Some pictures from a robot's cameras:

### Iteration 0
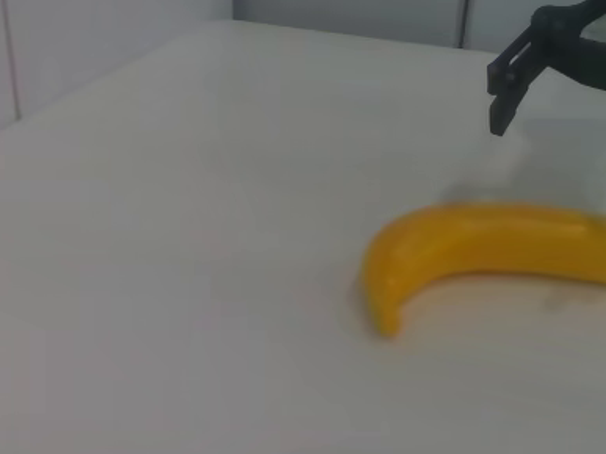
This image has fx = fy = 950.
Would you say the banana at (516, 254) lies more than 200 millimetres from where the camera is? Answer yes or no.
Yes
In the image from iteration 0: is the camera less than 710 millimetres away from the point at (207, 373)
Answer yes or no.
Yes
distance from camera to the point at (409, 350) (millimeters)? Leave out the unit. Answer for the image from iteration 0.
441

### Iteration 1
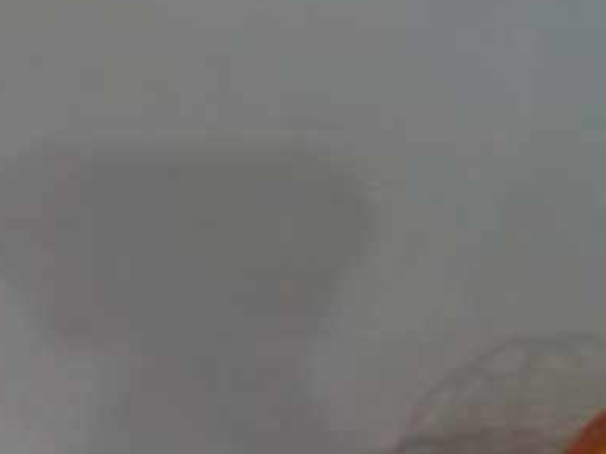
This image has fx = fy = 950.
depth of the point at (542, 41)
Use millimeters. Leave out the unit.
333

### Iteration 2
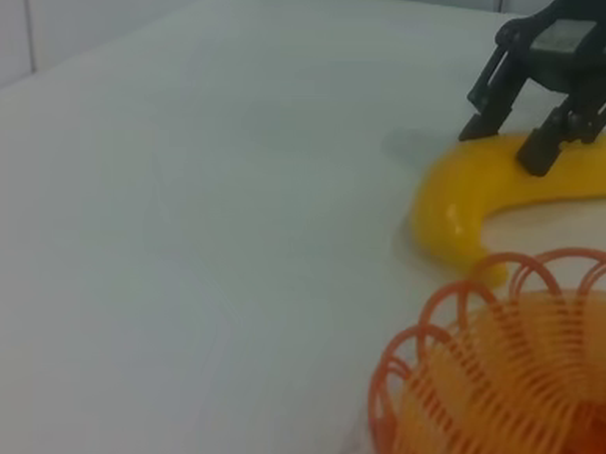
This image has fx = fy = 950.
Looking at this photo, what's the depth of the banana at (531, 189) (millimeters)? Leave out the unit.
481
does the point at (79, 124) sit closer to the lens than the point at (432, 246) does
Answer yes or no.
No
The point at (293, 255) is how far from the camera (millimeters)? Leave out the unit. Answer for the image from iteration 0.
518
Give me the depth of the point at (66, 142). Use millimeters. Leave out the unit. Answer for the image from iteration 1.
265

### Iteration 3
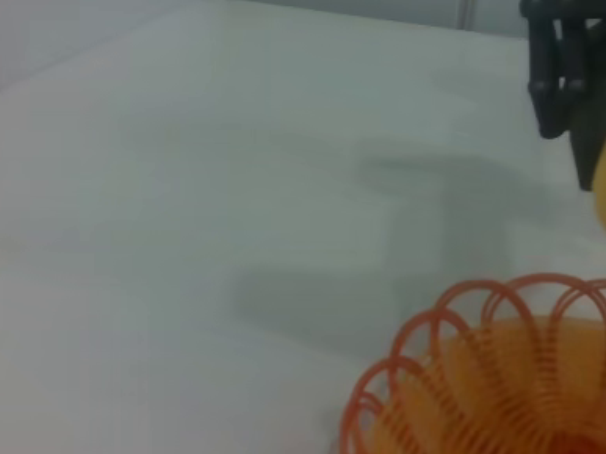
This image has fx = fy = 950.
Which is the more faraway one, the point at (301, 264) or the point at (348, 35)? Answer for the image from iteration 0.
point at (348, 35)

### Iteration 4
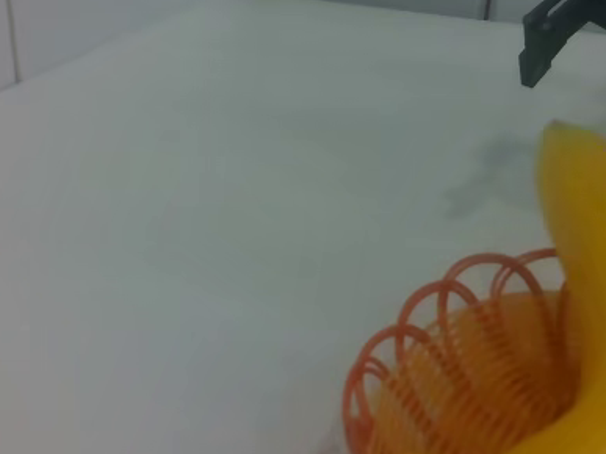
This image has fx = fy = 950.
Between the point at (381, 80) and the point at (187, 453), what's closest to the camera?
point at (187, 453)
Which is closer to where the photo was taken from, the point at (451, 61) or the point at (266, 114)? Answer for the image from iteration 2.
point at (266, 114)
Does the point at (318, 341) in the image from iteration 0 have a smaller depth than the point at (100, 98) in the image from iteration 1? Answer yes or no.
No
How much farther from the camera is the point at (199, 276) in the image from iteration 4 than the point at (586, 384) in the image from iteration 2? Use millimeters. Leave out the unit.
89
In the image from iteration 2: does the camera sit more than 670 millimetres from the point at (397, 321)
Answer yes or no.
No
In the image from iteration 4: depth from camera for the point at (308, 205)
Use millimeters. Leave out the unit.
496
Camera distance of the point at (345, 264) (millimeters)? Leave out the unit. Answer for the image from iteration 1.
272
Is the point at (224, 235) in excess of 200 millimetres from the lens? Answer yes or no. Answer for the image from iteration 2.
Yes
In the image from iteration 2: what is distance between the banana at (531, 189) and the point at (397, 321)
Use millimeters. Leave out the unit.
125
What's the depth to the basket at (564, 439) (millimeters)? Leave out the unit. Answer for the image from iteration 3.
323
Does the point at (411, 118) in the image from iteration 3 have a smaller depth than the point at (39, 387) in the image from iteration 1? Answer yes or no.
No
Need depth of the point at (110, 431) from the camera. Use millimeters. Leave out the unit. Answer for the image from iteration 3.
339
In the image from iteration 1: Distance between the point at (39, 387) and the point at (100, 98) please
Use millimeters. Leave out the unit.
87
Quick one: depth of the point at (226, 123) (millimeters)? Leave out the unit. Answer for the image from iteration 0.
693
